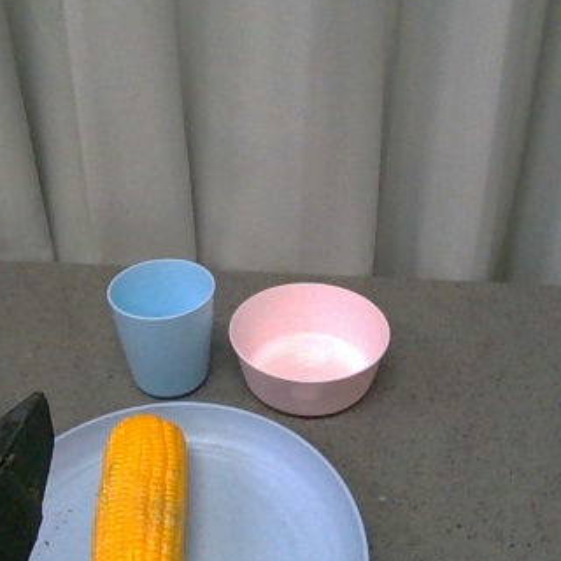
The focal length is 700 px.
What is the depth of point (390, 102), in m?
0.613
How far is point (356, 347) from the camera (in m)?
0.554
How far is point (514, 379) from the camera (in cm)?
54.0
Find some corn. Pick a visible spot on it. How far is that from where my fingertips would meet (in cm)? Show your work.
Where the fingertips would meet: pixel (322, 410), depth ~ 10.0 cm
Corn: pixel (141, 535), depth ~ 36.6 cm
Ahead = object depth - fingertip depth = 36.6 - 10.0 = 26.6 cm
Right of the fingertips ~ -7.4 cm
Down from the fingertips ~ 12.6 cm
Straight-line distance = sqrt(ahead**2 + right**2 + down**2) = sqrt(26.6**2 + (-7.4)**2 + 12.6**2) = 30.3 cm
